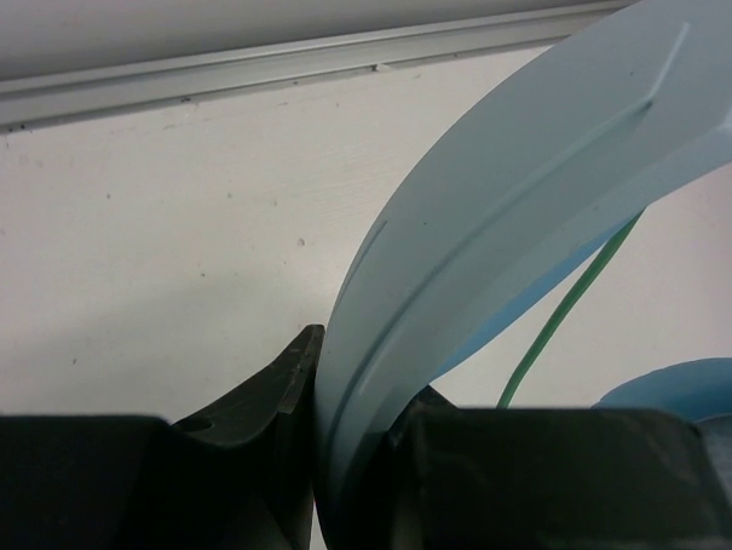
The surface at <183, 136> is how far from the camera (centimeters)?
~44.6 cm.
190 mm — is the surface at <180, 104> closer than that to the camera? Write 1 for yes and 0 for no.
0
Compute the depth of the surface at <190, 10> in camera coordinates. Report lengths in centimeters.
~43.3 cm.
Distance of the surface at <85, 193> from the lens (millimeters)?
~413 mm.
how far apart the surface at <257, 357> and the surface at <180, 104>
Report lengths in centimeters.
~25.3 cm.
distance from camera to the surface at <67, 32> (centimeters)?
~40.6 cm.
